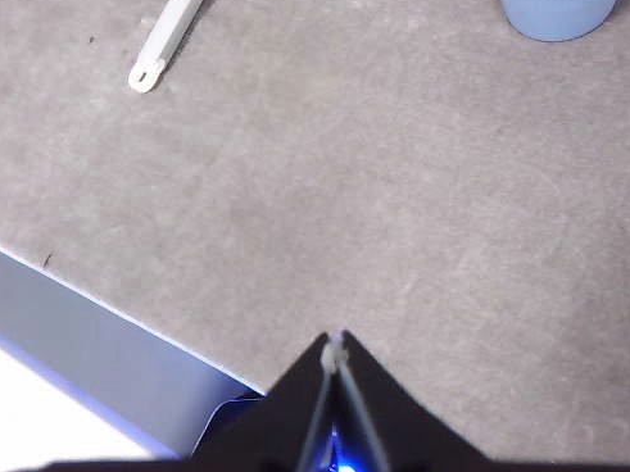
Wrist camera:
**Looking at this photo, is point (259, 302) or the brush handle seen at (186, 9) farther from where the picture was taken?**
brush handle seen at (186, 9)

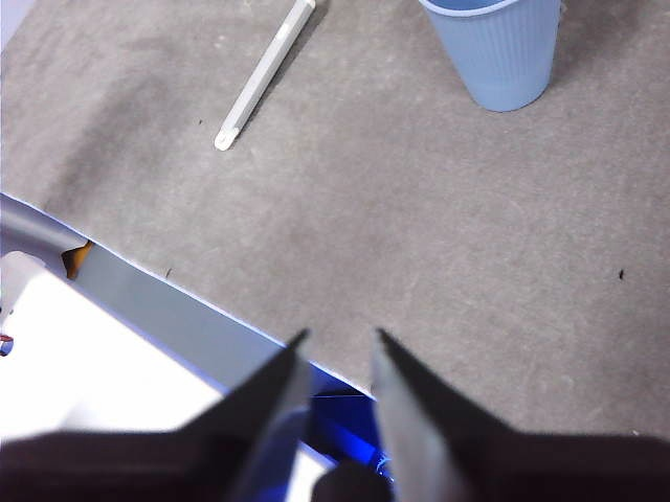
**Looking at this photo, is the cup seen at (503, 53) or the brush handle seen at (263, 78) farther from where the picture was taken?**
brush handle

